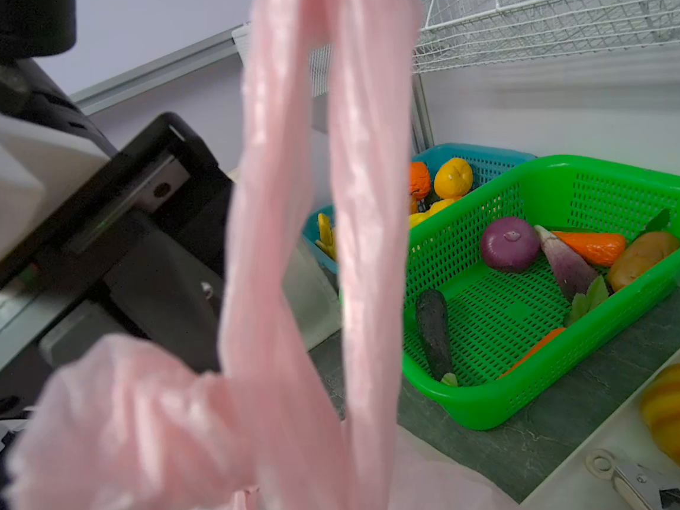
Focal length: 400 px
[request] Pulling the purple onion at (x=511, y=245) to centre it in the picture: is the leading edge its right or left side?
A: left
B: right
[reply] A
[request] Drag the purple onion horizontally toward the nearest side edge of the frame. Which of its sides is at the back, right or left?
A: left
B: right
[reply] A
